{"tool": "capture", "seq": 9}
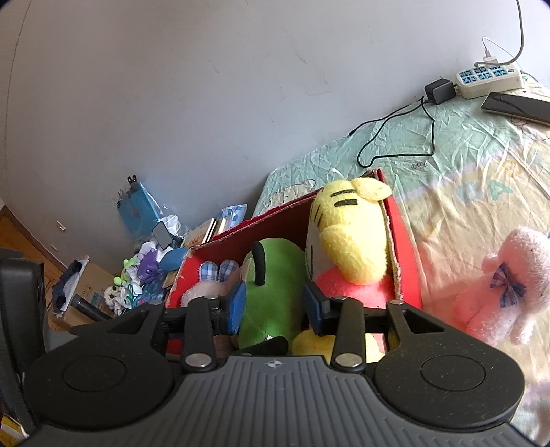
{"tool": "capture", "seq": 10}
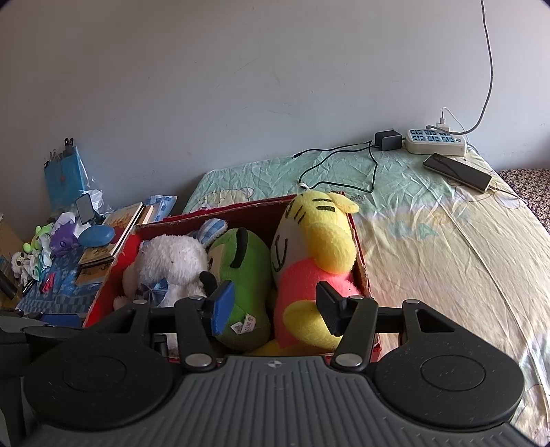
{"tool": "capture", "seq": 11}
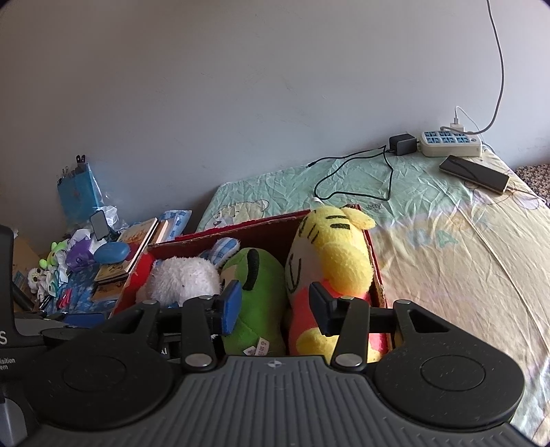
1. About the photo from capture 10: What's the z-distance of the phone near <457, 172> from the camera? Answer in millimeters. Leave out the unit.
452
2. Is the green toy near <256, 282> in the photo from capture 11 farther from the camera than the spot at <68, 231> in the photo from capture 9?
No
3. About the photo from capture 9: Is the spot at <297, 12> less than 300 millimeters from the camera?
No
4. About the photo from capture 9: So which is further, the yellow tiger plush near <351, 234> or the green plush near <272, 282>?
green plush
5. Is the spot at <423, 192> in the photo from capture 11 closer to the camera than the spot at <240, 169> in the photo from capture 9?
Yes
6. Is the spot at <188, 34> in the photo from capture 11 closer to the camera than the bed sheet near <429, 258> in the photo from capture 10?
No
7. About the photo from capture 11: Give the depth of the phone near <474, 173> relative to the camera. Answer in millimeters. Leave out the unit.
417
